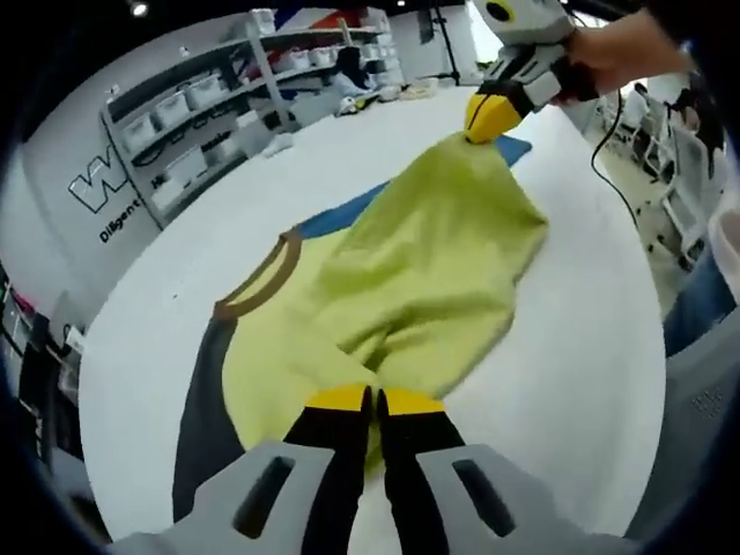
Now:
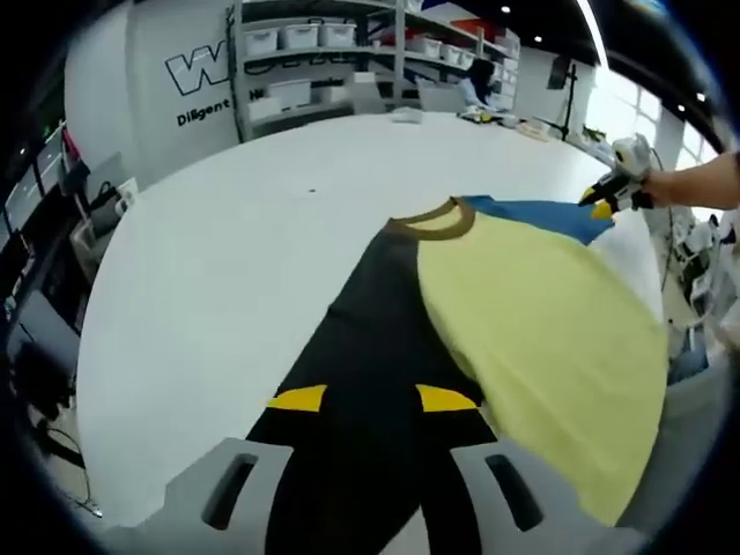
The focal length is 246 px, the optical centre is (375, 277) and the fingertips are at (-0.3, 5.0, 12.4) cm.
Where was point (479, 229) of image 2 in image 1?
[301, 264]
